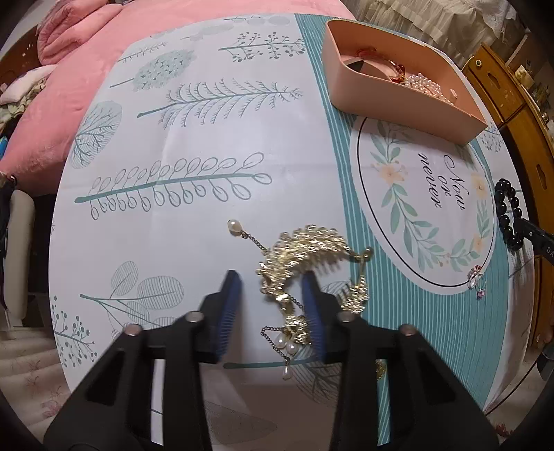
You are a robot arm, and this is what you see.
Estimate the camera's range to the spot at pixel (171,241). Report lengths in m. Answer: 0.136 meters
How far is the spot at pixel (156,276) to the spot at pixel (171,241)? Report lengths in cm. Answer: 2.7 centimeters
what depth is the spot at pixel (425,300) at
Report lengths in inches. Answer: 4.9 inches
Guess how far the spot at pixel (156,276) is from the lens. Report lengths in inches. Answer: 5.1 inches
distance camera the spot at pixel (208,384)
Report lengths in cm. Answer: 10.9 centimeters
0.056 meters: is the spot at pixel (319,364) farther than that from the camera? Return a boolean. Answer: true
